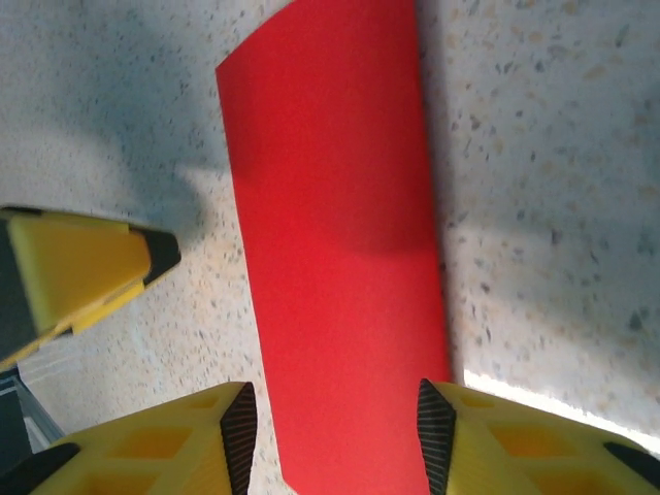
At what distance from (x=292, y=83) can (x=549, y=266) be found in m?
0.096

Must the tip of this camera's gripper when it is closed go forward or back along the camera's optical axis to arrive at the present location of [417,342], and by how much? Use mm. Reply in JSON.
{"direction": "forward", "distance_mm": 34}

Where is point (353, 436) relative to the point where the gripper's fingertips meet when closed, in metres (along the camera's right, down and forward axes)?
(0.007, 0.036, 0.059)

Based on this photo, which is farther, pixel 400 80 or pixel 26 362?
pixel 26 362

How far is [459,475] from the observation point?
2.60 inches

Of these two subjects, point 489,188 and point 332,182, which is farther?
point 332,182

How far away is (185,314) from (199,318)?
0.049 ft

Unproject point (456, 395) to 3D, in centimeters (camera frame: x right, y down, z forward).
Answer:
(2.5, 2.9, 8.0)

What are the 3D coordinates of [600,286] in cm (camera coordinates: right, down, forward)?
(6.4, 0.8, 9.5)

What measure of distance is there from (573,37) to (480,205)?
0.141ft

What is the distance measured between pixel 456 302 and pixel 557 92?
0.200 feet

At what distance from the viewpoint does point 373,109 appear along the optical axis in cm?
11.6

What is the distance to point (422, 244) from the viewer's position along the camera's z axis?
0.120 meters

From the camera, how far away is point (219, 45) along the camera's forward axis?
162 millimetres

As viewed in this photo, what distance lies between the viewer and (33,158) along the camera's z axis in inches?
13.69

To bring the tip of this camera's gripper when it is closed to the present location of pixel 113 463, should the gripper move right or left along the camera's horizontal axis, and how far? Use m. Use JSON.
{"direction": "left", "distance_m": 0.033}

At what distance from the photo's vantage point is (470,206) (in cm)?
11.1

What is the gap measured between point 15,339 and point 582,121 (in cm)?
16.3

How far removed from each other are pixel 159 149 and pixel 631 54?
19.8cm

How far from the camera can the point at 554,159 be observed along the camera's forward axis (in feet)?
0.315

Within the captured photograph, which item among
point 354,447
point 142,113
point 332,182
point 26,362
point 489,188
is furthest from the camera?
point 26,362

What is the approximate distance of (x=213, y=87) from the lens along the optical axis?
17.0 centimetres

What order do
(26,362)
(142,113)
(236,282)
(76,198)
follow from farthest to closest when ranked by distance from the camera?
1. (26,362)
2. (76,198)
3. (142,113)
4. (236,282)

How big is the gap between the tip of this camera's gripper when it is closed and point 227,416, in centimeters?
2.9

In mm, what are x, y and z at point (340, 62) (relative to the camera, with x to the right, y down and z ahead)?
(3, -56, 119)

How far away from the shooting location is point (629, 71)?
84 millimetres

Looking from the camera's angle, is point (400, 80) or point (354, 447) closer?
point (400, 80)
